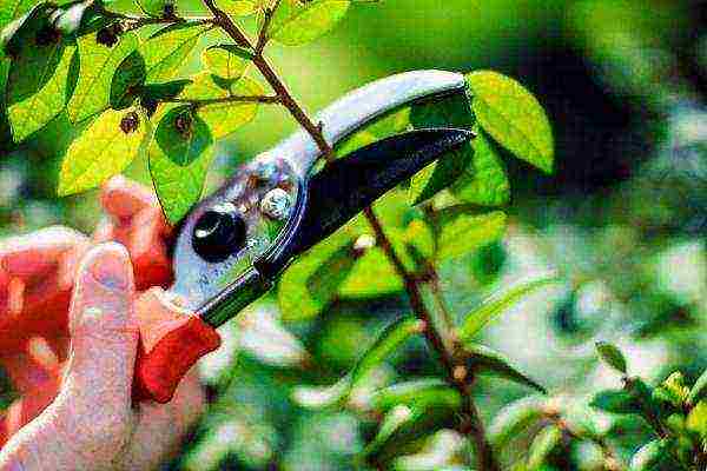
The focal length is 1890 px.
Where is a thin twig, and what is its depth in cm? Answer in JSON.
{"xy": [226, 100], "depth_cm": 53.8}
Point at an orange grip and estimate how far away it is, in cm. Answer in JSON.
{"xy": [167, 345], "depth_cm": 56.9}
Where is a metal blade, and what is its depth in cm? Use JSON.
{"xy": [361, 185], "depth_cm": 55.5}
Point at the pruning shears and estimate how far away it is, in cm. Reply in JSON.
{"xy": [279, 221], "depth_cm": 57.8}
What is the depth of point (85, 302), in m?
0.574
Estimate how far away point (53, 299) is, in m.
0.635
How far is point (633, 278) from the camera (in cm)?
74.3
